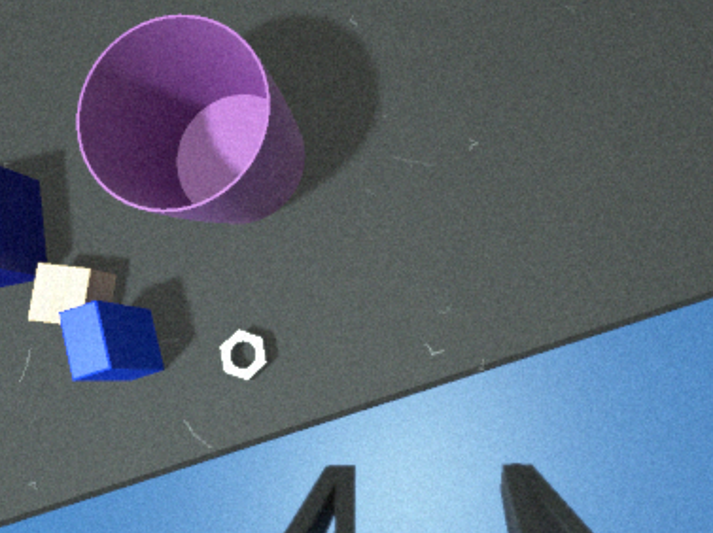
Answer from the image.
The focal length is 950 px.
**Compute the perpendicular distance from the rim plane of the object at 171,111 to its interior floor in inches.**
3.1

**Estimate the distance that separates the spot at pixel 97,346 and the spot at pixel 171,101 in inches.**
4.6

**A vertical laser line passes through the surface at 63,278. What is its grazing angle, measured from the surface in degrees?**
90

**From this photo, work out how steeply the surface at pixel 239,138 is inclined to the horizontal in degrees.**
0

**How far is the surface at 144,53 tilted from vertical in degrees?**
5

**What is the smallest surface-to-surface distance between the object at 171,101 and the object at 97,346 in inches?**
1.7

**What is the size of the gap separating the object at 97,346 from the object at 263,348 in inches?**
1.2

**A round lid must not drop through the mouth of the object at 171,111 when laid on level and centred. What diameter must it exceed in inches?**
3.0

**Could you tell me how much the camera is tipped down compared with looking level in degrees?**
76

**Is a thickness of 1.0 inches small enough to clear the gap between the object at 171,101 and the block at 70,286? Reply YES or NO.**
YES

